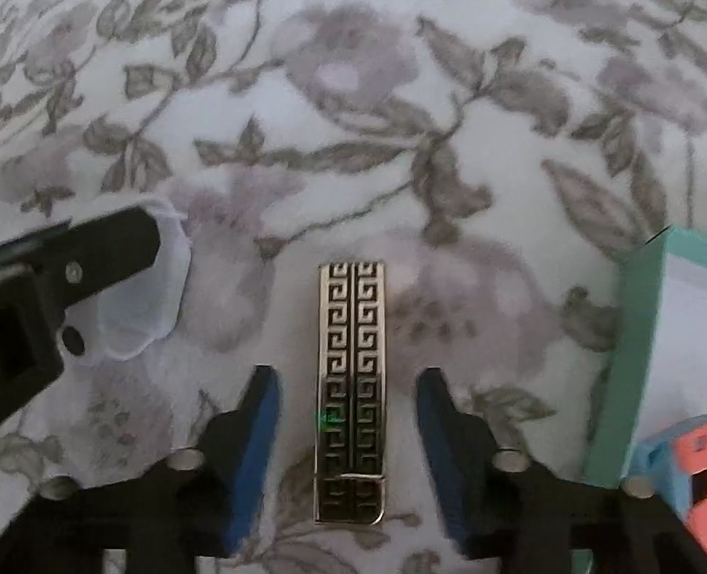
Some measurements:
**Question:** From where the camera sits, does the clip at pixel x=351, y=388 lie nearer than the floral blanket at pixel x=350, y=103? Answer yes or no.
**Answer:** yes

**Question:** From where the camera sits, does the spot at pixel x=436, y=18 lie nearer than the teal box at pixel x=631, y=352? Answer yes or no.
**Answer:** no

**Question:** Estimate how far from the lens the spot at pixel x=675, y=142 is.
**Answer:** The camera is 149 millimeters from the spot at pixel x=675, y=142.

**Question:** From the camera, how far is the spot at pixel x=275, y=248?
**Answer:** The depth is 153 millimeters.

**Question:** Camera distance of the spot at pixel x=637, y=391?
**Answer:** Close to 104 millimeters.

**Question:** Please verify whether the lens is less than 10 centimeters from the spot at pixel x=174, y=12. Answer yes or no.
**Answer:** no

